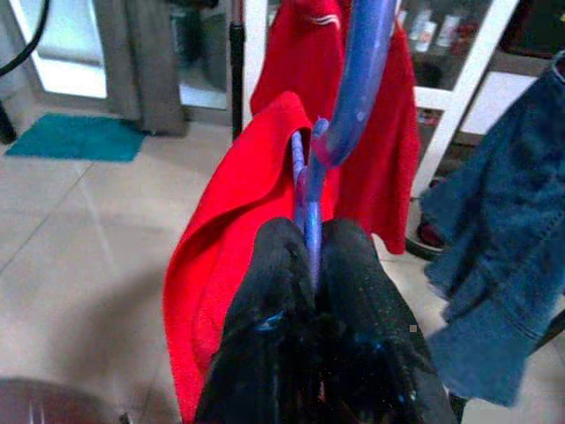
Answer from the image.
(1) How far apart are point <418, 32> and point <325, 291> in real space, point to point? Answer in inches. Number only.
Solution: 44.3
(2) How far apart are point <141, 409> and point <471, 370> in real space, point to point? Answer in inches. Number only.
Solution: 27.5
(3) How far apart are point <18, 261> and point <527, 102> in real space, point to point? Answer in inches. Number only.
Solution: 51.0
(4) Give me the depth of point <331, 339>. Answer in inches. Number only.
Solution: 2.4
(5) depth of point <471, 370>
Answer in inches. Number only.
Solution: 18.4
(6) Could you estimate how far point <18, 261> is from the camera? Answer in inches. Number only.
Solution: 41.0
